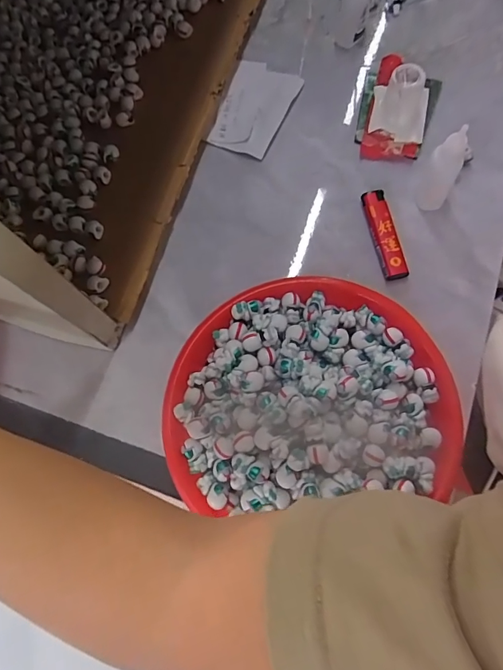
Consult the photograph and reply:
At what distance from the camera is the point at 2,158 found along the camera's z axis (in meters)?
0.383

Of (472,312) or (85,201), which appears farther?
(85,201)

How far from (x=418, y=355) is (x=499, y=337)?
0.077m

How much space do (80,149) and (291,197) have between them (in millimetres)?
193

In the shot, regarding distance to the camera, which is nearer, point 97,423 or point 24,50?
point 97,423

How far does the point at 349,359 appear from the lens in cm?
30.5

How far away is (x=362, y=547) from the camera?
15.0cm

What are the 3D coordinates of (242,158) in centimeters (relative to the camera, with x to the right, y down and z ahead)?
(-0.9, -16.1, 39.1)

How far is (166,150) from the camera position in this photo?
39.3cm

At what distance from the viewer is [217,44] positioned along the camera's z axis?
1.373 ft

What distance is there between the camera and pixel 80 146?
0.382 m

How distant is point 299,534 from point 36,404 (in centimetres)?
25.9

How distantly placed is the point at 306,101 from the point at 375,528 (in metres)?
0.384

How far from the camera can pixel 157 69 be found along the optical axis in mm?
411

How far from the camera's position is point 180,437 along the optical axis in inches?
11.86

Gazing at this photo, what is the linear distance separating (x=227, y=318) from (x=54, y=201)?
7.39 inches

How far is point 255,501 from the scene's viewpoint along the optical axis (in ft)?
0.907

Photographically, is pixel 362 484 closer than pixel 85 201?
Yes

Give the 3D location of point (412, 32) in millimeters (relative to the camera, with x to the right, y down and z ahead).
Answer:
(157, -296, 420)

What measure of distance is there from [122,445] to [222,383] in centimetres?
9.4

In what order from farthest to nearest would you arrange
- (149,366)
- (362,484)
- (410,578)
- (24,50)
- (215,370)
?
(24,50) → (149,366) → (215,370) → (362,484) → (410,578)

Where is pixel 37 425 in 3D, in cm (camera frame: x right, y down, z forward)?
(-16.6, 7.0, 33.3)

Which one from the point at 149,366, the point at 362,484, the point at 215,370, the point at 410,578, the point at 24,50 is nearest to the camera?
the point at 410,578
